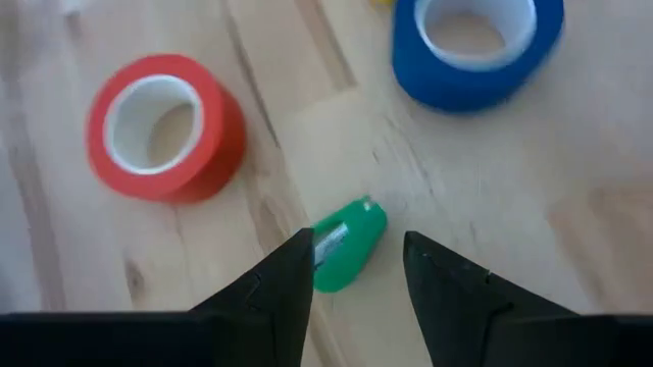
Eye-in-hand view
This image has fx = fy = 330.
In this photo, does the red tape @ x=163, y=127 lie less than 7.4 centimetres from the point the shot was taken from?
Options: No | Yes
=> No
Give me the range from the camera to the blue tape @ x=474, y=46.
Options: 14.6 centimetres | 29.5 centimetres | 59.6 centimetres | 120.6 centimetres
=> 14.6 centimetres
Which is at a greater distance from the camera, the surface at x=178, y=111 or the small green stapler @ x=347, y=245?
Options: the small green stapler @ x=347, y=245 | the surface at x=178, y=111
=> the surface at x=178, y=111
I need the actual distance from the small green stapler @ x=347, y=245 to the blue tape @ x=474, y=46, not the on-screen one.
Options: 10.5 centimetres | 38.4 centimetres | 24.9 centimetres | 16.2 centimetres
=> 10.5 centimetres
What is the distance between the camera and the surface at x=12, y=203?
Options: 4.8 centimetres | 2.6 centimetres | 16.7 centimetres | 8.9 centimetres
=> 16.7 centimetres
Work out how far the surface at x=581, y=275 is from the camera's viewpoint.
Options: 5.8 centimetres | 26.6 centimetres | 12.4 centimetres
=> 12.4 centimetres
